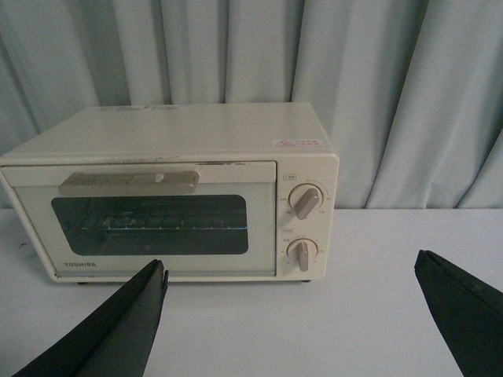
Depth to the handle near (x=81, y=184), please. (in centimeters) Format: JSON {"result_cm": 29.7}
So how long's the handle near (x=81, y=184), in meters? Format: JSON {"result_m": 0.132}
